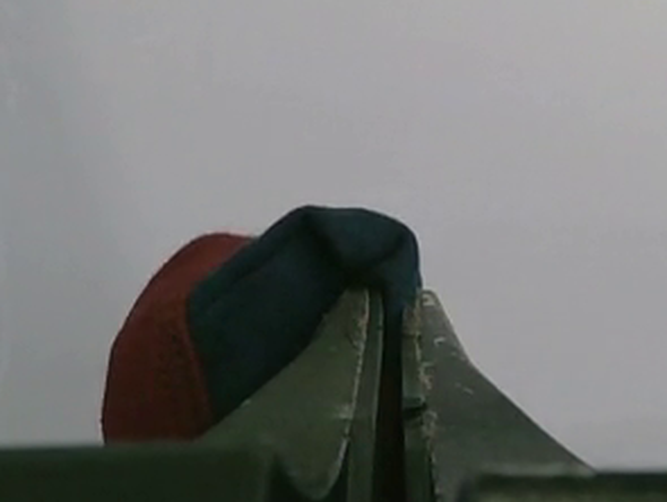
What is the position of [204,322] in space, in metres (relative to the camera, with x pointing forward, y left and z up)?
(0.132, 0.019, -0.010)

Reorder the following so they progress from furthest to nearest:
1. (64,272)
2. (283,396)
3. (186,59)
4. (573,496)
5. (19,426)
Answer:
1. (19,426)
2. (64,272)
3. (186,59)
4. (283,396)
5. (573,496)

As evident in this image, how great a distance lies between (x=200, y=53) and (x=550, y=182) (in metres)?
0.255

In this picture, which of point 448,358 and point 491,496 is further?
point 448,358

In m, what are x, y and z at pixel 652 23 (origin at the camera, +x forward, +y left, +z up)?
(0.569, -0.215, 0.153)

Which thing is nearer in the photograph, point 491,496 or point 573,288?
point 491,496

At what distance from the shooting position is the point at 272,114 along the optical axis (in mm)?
603

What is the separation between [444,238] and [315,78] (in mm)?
144

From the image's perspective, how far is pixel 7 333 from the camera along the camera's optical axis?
0.677 meters

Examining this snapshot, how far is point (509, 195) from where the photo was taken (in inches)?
24.03

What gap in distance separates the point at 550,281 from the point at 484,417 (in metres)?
0.557

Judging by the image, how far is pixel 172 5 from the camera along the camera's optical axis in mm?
585

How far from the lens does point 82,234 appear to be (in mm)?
644

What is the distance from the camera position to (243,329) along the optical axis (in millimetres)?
133

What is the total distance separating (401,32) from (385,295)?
0.473m

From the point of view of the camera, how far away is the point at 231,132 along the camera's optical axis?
1.999ft

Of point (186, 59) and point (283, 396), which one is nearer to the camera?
point (283, 396)

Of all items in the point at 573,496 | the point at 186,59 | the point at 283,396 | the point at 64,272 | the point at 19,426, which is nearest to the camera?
the point at 573,496

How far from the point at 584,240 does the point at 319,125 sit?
8.04 inches

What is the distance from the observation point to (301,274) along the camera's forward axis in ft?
0.445

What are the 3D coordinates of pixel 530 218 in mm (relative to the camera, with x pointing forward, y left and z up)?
(614, -139, 23)

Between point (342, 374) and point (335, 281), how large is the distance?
0.117 feet

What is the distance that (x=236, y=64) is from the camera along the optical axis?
23.39 inches
